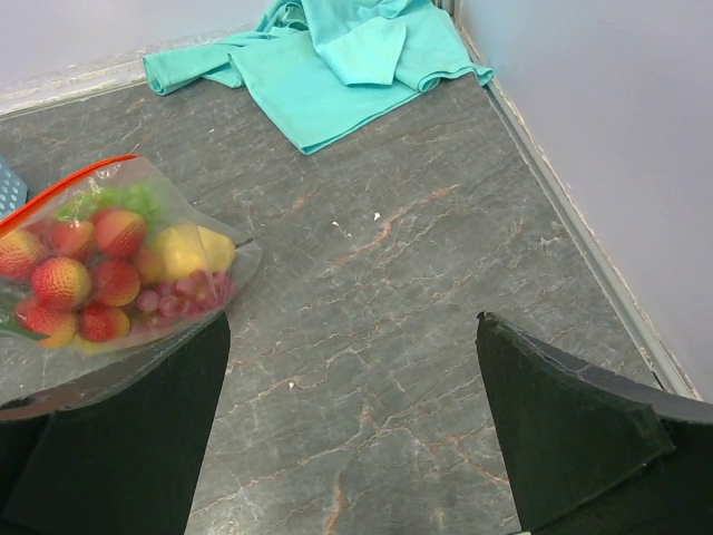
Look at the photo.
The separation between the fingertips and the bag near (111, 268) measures 0.266 meters.
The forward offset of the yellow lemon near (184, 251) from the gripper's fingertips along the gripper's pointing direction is 0.178 meters.
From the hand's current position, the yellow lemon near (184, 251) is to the left.
